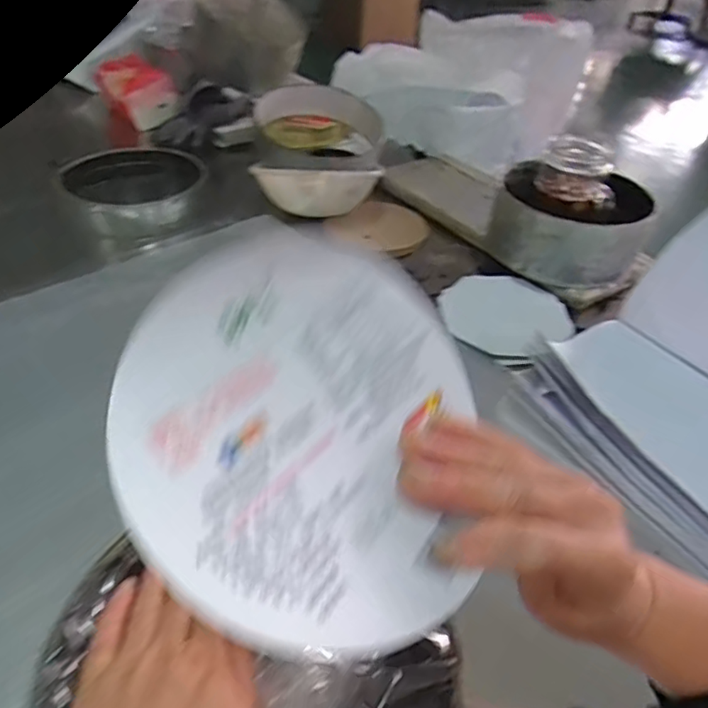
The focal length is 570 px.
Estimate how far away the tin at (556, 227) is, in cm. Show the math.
Edges: (488, 227), (652, 227)
Real size ≈ 20.0 cm
Apparent size = 652 - 488 = 164 px
Distance = focal length · real size / apparent size = 570 · 20.0 / 164 = 69.5 cm
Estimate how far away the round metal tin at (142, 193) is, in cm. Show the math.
Edges: (57, 179), (207, 179)
Real size ≈ 21.1 cm
Apparent size = 207 - 57 = 150 px
Distance = focal length · real size / apparent size = 570 · 21.1 / 150 = 80.2 cm
